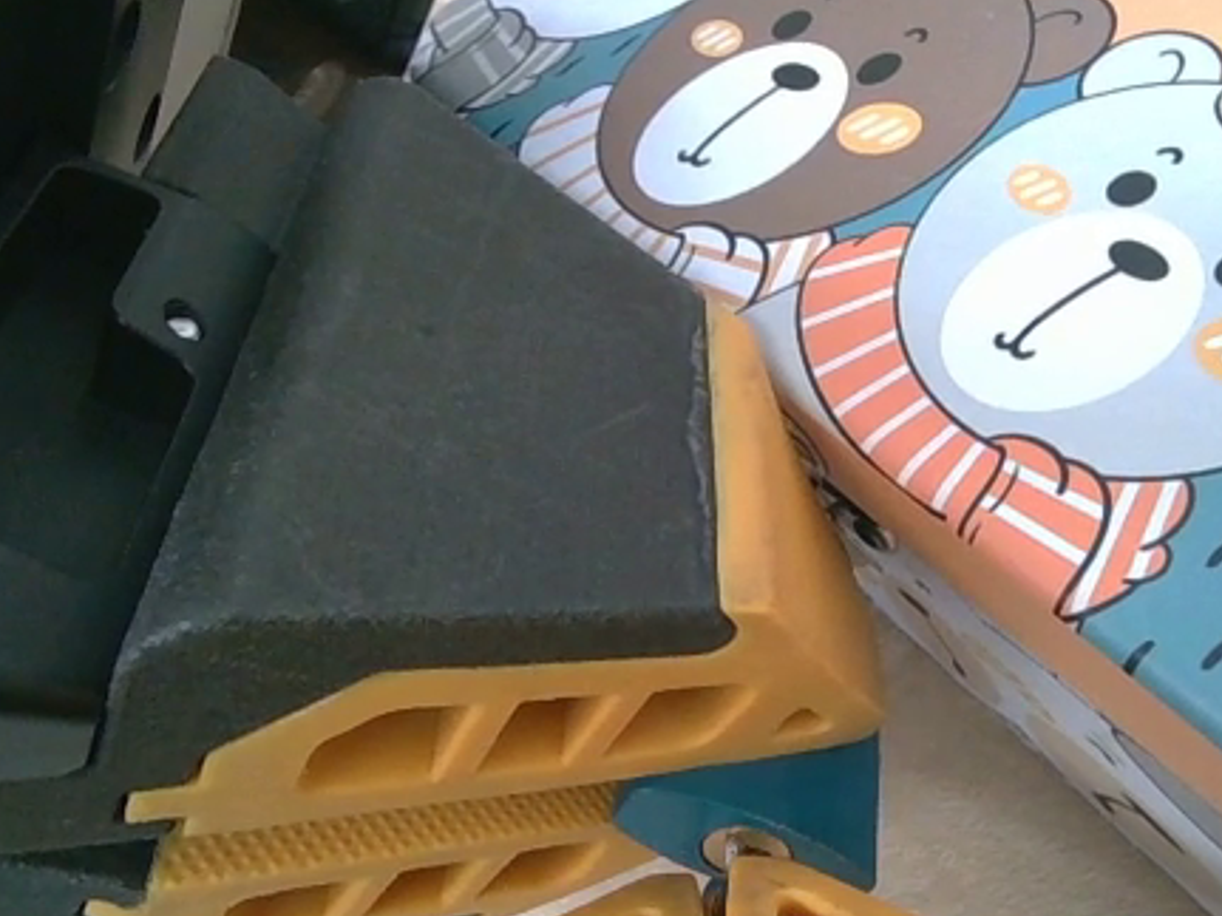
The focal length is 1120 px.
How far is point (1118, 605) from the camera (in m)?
0.082
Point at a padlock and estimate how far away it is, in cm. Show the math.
Position in the image: (798, 798)
Edge pixels: (619, 804), (874, 814)
Size in pixels = √((874 − 619)² + (814 − 804)²) = 255 px
Real size ≈ 2.4 cm
Distance from the camera = focal length × real size ÷ size in pixels = 1120 × 2.4 ÷ 255 = 10.5 cm
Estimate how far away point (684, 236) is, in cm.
11.7
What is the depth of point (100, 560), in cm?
6.1
